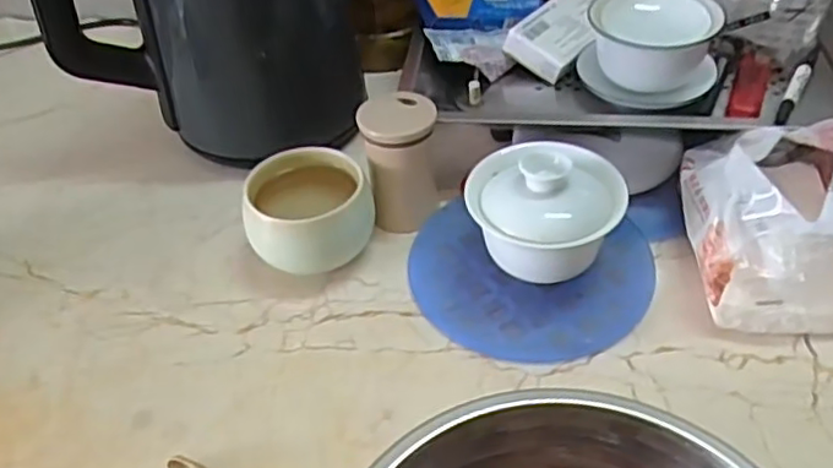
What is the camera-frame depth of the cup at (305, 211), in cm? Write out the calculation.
Edges: (241, 210), (375, 210)
True size across the line of sight ≈ 8.7 cm
Size in the image = 375 - 241 = 134 px
Focal length ≈ 730 px
Depth = focal length * true size / size in the image = 730 * 8.7 / 134 = 47.4 cm
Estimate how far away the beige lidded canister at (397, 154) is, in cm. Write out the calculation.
Edges: (389, 92), (416, 231)
True size across the line of sight ≈ 9.6 cm
Size in the image = sqrt((416 - 389)^2 + (231 - 92)^2) = 142 px
Depth = focal length * true size / size in the image = 730 * 9.6 / 142 = 49.4 cm
